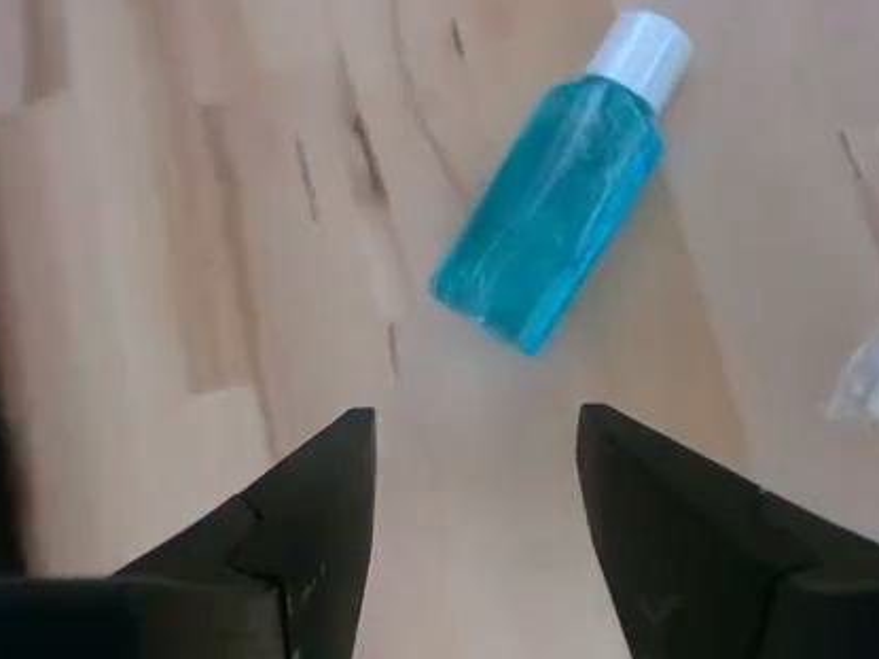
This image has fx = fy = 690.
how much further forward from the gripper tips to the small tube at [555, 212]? ~2.9 in.
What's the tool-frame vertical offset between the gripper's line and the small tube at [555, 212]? Up 0.7 in.
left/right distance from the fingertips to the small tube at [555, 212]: Right 0.9 in.
